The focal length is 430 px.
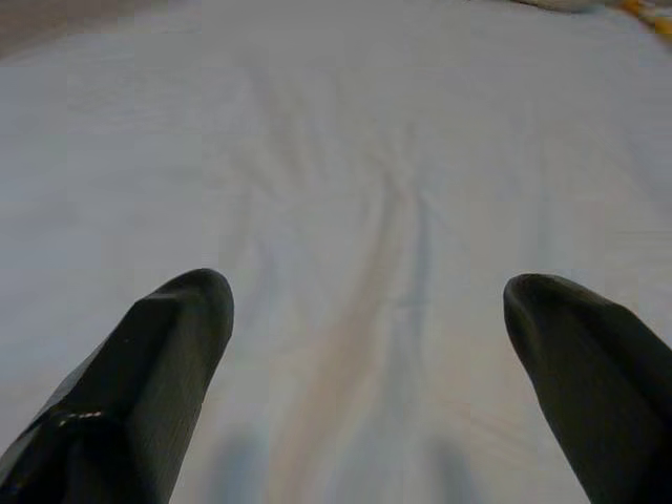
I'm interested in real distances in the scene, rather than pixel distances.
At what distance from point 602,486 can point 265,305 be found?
19.2cm

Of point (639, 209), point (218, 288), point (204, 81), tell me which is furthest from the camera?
point (204, 81)

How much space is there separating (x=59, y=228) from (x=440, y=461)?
264 mm

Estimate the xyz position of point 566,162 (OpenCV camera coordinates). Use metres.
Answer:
(0.230, -0.084, 0.417)

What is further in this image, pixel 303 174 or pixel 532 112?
pixel 532 112

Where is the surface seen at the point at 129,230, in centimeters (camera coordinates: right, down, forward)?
(-13.5, -1.1, 27.7)

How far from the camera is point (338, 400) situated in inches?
8.05

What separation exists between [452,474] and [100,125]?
39.1 cm

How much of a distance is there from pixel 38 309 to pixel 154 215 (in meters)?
0.092

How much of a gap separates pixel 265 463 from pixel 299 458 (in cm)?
1.5

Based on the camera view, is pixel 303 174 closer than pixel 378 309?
No

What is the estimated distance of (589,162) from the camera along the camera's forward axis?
1.383 ft

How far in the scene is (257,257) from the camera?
0.885 feet

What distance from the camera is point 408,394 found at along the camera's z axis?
20.9cm

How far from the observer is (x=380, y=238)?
297 mm

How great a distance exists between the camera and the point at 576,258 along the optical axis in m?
0.303

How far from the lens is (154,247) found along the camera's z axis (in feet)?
0.878

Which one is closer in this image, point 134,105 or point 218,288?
point 218,288

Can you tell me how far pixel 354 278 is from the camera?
265 millimetres

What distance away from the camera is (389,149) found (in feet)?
1.307

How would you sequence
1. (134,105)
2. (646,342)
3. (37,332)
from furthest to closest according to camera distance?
1. (134,105)
2. (37,332)
3. (646,342)

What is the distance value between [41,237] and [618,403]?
305mm

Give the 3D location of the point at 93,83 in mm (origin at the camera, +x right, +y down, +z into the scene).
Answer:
(-262, -177, 458)
